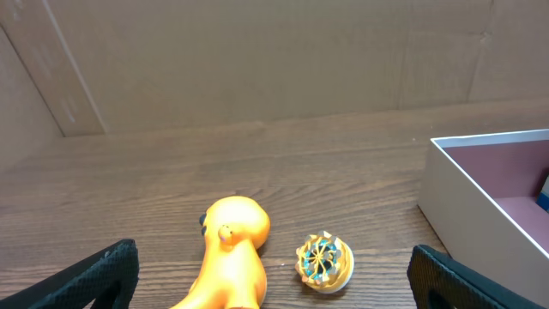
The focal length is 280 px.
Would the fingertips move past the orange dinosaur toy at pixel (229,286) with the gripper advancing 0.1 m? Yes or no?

yes

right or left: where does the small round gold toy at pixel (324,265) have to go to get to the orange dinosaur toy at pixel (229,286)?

left

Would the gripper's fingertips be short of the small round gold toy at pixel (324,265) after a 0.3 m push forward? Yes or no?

no

